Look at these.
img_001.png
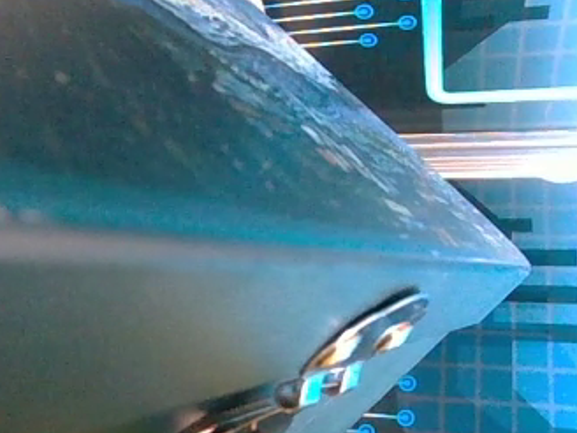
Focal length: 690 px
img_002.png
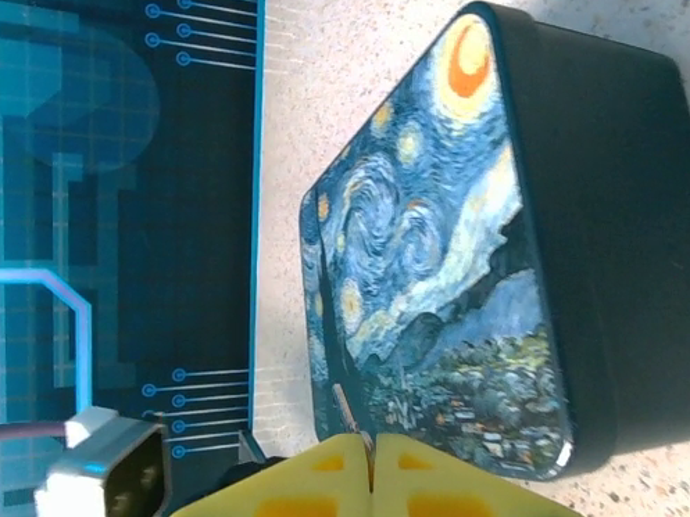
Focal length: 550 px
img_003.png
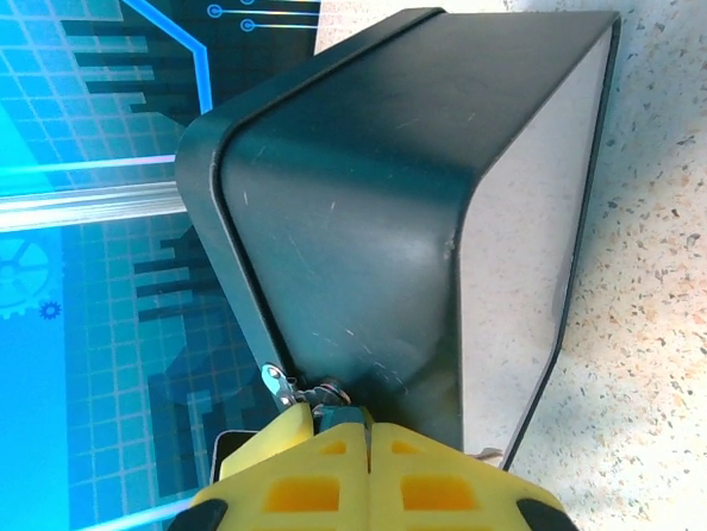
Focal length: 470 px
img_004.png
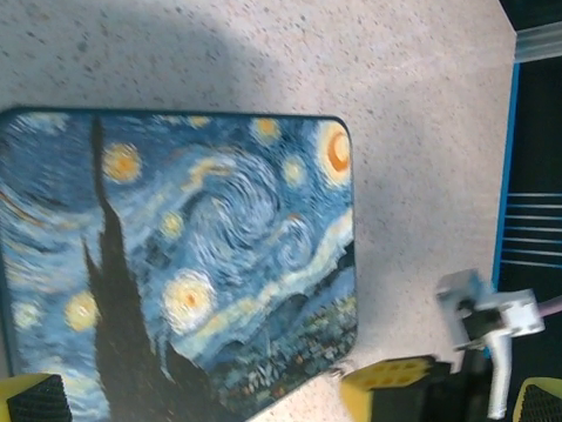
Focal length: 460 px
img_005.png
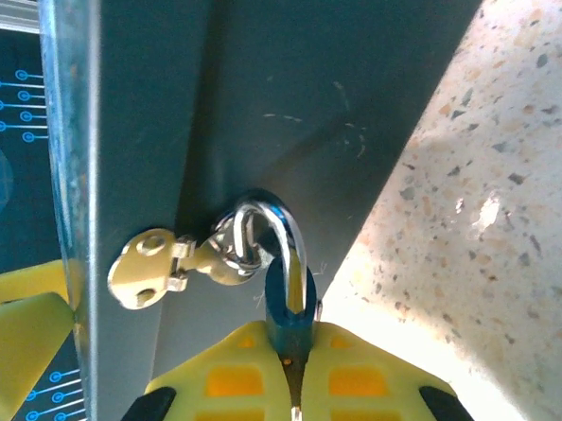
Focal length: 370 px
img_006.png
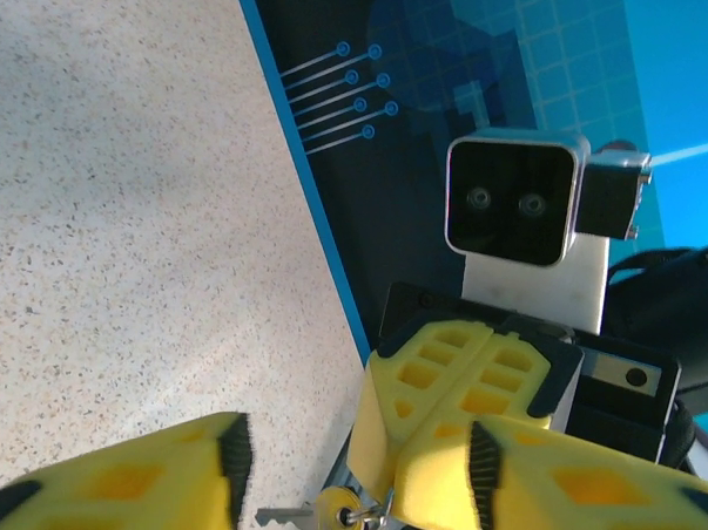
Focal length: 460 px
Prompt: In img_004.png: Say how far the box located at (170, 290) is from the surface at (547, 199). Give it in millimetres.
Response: approx 726 millimetres

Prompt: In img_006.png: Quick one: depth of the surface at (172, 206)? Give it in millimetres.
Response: I'd estimate 371 millimetres.

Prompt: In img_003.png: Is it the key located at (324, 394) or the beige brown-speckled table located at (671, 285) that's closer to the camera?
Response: Going with the key.

